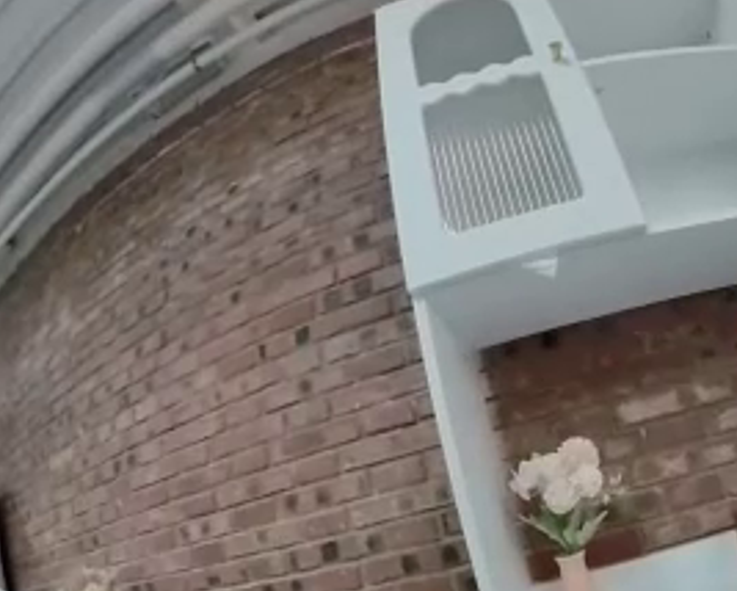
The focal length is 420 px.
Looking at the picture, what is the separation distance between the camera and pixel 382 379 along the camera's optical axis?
0.876 metres

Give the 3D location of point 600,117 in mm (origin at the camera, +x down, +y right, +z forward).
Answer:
(-262, 283, 522)

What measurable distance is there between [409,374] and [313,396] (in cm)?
23.0

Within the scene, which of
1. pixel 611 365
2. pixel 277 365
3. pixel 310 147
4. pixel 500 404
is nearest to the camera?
pixel 611 365

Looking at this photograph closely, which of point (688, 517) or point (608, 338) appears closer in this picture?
point (688, 517)

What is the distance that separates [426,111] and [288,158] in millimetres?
709

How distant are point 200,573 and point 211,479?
23.7 cm

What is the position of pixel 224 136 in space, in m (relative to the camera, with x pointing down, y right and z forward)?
(-0.524, -0.486, 1.520)

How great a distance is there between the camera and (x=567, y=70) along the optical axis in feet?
1.910

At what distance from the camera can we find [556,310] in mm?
624

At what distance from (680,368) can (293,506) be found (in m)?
0.846

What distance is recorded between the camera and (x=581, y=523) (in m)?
0.457

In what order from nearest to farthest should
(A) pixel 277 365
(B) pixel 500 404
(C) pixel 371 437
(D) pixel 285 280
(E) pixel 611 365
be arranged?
(E) pixel 611 365 → (B) pixel 500 404 → (C) pixel 371 437 → (A) pixel 277 365 → (D) pixel 285 280

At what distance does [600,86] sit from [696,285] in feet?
1.215

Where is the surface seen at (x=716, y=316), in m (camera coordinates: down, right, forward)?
(-0.006, 0.622, 0.604)

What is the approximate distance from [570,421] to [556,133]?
0.475m

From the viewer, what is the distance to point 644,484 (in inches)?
21.64

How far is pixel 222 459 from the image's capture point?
1.016 meters

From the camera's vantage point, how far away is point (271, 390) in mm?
1006

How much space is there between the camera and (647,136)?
27.59 inches

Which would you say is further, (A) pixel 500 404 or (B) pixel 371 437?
(B) pixel 371 437

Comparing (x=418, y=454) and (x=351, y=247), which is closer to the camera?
(x=418, y=454)

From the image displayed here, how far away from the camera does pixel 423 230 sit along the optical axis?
0.563 m
